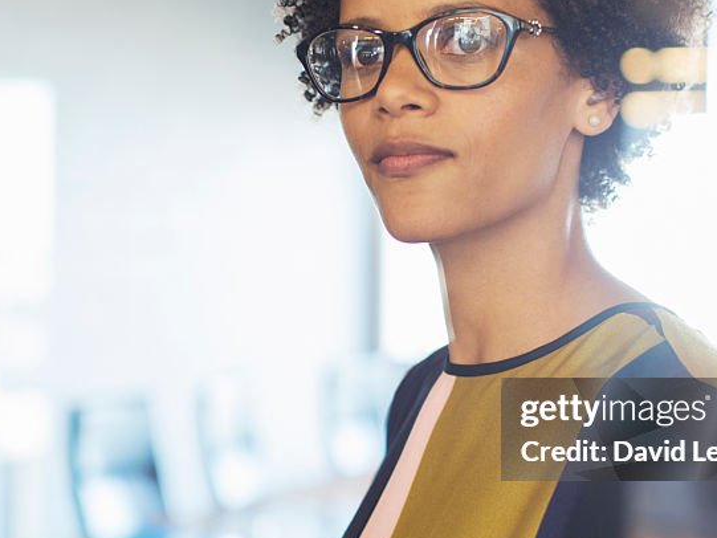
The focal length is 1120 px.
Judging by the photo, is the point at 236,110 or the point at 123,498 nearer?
the point at 236,110

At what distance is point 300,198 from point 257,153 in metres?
0.09

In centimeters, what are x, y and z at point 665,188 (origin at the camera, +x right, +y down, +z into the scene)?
(25, -7, 92)

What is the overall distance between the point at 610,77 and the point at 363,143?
21cm

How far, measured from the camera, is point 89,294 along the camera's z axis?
143 cm

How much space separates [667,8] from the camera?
0.91 meters

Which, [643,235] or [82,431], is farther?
[82,431]

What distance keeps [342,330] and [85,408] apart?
0.62 metres

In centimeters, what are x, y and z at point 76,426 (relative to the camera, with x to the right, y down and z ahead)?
(-39, 22, 155)

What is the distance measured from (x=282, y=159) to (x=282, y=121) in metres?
0.04

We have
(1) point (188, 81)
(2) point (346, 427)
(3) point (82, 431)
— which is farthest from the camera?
(3) point (82, 431)

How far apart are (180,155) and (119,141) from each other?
14 cm

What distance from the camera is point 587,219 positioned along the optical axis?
0.90m

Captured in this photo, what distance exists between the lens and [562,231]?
35.3 inches

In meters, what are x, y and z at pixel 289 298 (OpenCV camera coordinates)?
(-0.07, 0.03, 1.14)

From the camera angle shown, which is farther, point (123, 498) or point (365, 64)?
point (123, 498)

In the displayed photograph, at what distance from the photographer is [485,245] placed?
0.91 meters

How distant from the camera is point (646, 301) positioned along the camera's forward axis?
897 millimetres

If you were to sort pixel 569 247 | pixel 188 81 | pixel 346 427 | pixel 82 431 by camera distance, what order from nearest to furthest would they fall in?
pixel 569 247 < pixel 346 427 < pixel 188 81 < pixel 82 431

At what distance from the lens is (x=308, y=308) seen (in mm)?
1134

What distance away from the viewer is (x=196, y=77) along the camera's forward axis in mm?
1247

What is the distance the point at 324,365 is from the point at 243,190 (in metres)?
0.20

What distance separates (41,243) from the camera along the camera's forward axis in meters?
1.39
